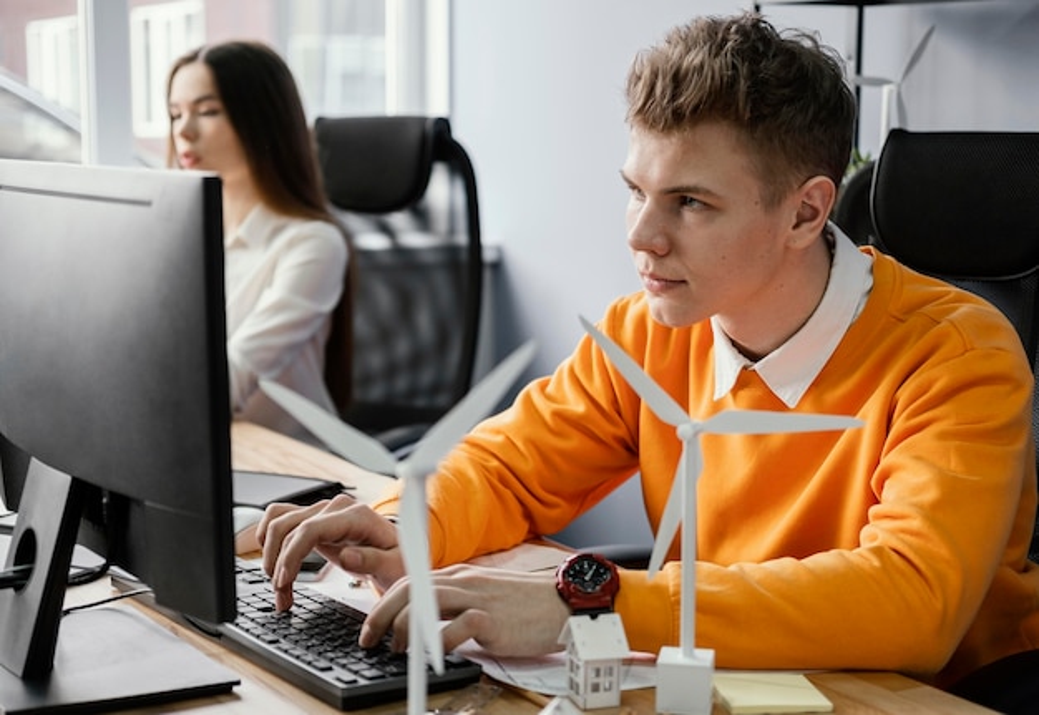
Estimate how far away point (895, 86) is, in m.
2.523
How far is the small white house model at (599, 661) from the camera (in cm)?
109.2
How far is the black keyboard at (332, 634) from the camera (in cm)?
116.8
